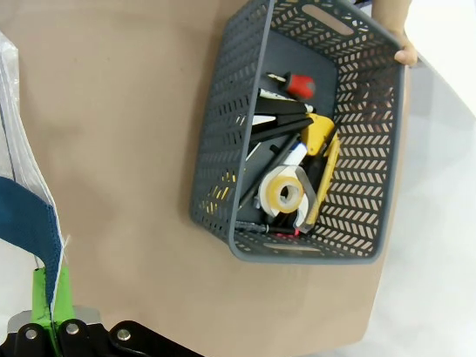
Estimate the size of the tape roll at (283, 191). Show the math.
True span ≈ 4.4 cm
Opposite edges: (284, 176), (284, 212)
Span in the image = 212 − 176 = 36 px
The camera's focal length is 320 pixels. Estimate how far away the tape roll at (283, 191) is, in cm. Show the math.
Depth = focal length × true span / span in the image = 320 × 4.4 / 36 = 39.1 cm
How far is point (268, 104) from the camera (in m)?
0.358
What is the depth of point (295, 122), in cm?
36.9
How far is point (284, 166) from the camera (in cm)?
37.8
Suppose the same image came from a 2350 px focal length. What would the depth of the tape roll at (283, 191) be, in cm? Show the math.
Depth = focal length × true span / span in the image = 2350 × 4.4 / 36 = 287.2 cm
